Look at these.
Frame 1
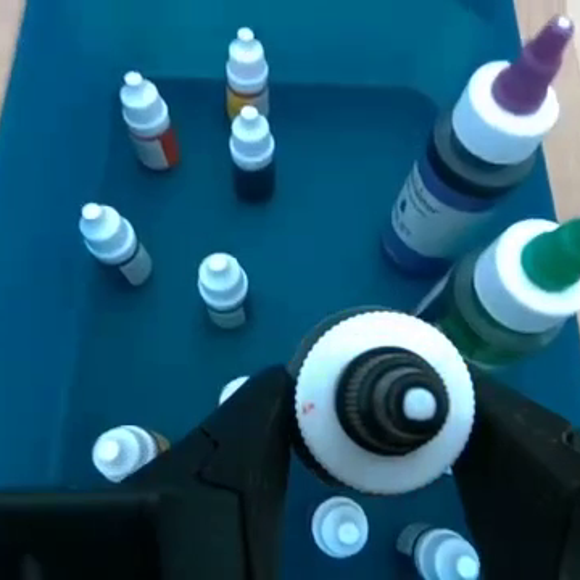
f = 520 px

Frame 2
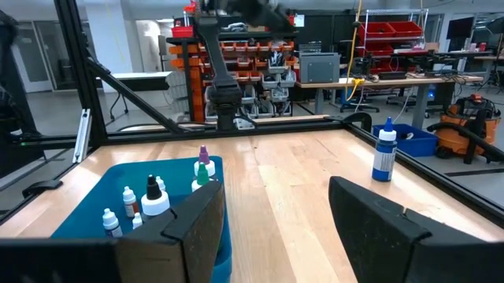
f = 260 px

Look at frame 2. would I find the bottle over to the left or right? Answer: Right
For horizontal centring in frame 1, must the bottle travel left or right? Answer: Left
